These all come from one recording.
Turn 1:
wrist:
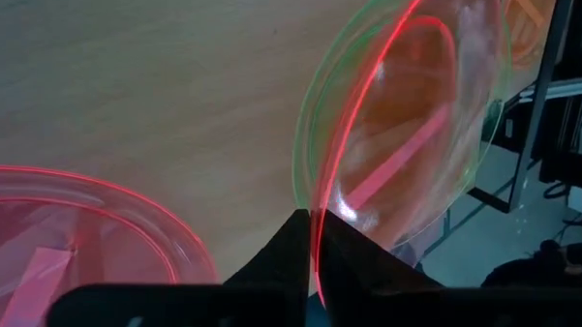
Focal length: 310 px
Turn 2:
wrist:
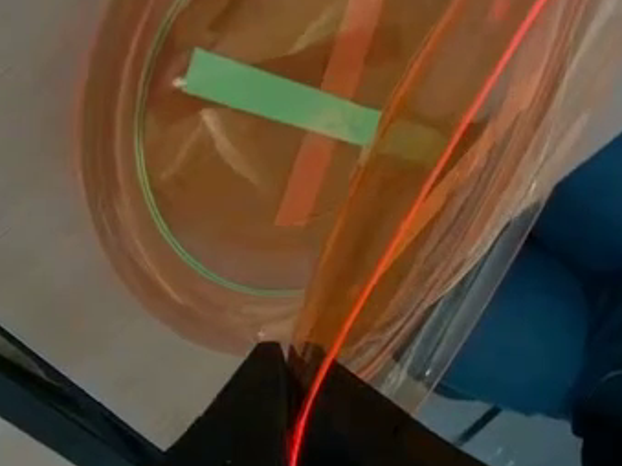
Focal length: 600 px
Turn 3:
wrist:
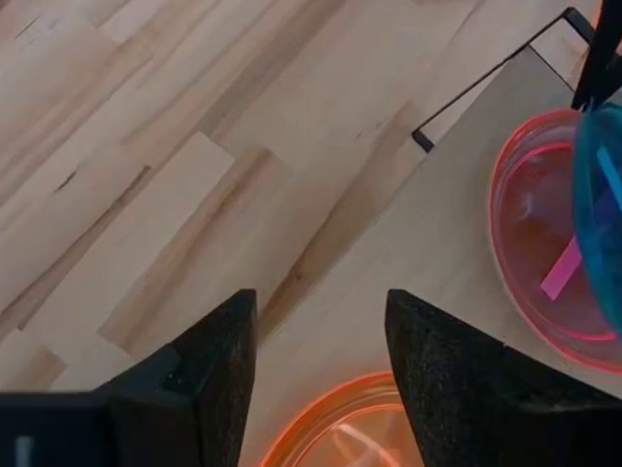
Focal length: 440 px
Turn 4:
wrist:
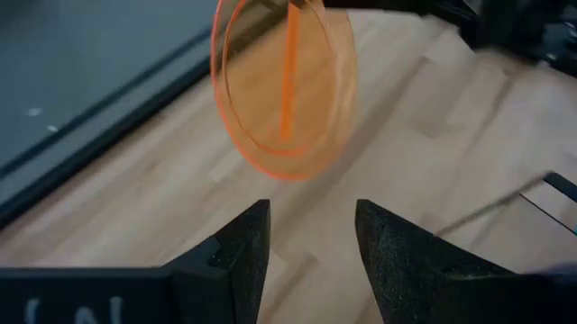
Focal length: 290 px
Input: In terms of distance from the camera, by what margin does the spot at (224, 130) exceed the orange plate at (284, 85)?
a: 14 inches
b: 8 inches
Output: b
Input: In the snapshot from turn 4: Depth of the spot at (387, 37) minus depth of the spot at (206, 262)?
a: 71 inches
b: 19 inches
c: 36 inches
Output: b
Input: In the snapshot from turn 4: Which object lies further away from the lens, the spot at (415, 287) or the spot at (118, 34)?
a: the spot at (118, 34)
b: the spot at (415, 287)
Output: a
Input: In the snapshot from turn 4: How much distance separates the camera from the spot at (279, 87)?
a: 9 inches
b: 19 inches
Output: a
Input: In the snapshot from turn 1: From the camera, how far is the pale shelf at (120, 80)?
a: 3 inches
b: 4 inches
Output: b
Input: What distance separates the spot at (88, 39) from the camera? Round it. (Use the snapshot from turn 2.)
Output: 6 inches
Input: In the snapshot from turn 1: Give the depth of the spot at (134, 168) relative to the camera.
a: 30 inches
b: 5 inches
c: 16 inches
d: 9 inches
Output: b
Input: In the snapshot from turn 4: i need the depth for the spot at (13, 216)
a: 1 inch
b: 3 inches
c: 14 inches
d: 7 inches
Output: c
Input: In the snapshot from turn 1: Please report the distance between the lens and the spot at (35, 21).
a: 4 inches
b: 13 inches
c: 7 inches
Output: a
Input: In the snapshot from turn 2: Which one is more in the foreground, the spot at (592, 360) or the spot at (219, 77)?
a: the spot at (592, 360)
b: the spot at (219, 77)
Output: b
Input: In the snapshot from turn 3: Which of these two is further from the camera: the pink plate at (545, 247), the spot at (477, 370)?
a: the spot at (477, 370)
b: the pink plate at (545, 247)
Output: b
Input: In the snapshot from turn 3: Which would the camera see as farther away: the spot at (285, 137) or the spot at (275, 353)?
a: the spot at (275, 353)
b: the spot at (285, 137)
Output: b
